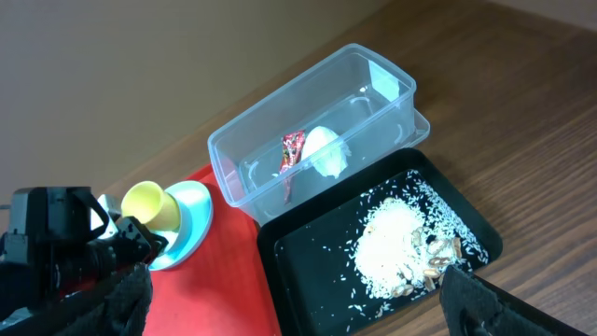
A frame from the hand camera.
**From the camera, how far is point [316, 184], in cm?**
It's about 49.7 centimeters away.

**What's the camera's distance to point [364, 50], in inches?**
20.0 inches from the camera.

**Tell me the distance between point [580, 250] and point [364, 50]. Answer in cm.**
roughly 38.9 centimeters

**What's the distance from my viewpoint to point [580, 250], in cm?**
Depth: 31.9 centimeters.

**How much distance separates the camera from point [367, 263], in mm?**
The camera is 397 millimeters from point [367, 263].

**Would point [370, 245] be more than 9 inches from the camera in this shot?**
Yes

